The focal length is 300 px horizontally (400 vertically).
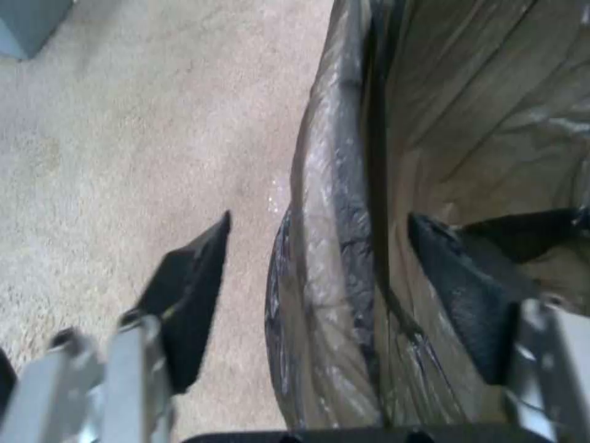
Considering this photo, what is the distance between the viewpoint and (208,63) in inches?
17.81

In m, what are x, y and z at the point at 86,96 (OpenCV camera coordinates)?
(-0.286, -0.137, 0.416)

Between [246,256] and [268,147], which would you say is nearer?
[246,256]

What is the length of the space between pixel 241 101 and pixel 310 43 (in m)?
0.14

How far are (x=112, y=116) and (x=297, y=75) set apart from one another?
0.26 meters

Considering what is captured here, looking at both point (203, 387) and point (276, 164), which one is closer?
point (203, 387)

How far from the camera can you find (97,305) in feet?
1.07

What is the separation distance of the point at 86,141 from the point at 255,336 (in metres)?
0.29

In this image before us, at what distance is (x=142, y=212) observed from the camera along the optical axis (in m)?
0.37

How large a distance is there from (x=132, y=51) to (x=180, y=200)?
8.46 inches

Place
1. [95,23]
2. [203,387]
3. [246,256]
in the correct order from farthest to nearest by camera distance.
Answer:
[95,23] → [246,256] → [203,387]

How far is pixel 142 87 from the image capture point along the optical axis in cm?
42.8

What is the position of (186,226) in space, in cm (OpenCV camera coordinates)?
(-12.8, -0.1, 36.4)

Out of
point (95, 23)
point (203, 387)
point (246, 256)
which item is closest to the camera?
point (203, 387)

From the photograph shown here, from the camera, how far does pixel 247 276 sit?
0.35 metres

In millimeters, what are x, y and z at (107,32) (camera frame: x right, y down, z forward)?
(-283, -223, 457)

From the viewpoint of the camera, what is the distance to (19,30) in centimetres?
39.2

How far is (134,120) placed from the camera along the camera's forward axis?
0.41 metres

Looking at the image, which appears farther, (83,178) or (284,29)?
(284,29)

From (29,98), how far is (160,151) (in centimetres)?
18.8

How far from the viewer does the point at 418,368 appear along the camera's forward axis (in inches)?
11.51

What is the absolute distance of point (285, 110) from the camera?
43.4 centimetres

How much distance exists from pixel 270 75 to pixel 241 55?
5.3 centimetres
